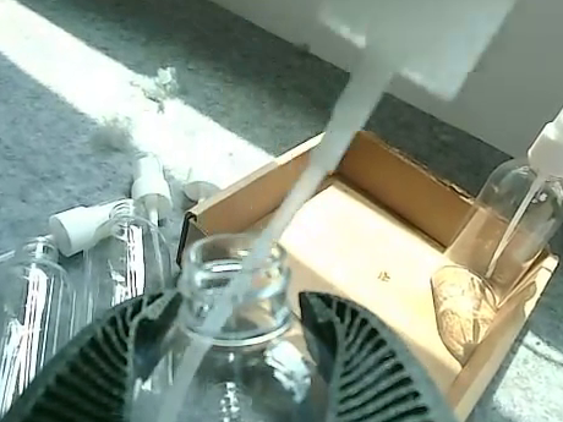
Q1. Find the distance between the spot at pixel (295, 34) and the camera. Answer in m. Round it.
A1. 0.52 m

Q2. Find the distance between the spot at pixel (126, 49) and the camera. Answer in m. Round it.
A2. 0.45 m

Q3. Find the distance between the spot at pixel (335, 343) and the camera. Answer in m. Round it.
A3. 0.10 m

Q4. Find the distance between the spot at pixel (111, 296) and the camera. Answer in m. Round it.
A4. 0.28 m

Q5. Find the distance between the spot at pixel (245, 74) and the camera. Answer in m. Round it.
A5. 0.46 m

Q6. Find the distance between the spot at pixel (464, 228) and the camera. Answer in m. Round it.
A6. 0.31 m

